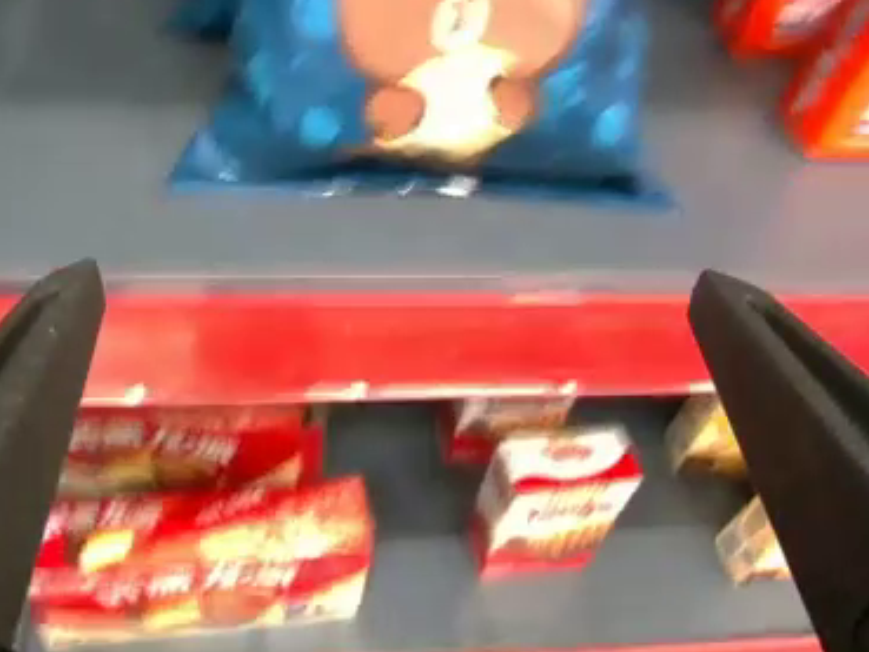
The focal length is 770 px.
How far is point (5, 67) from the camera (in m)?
0.36
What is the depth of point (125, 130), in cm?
33.6
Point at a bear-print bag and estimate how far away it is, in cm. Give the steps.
Pixel: (441, 34)
Opposite edges: (234, 48), (644, 48)
Size in the image = 644 - 234 = 410 px
Real size ≈ 15.0 cm
Depth = focal length * real size / size in the image = 770 * 15.0 / 410 = 28.2 cm
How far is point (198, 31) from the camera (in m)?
0.39
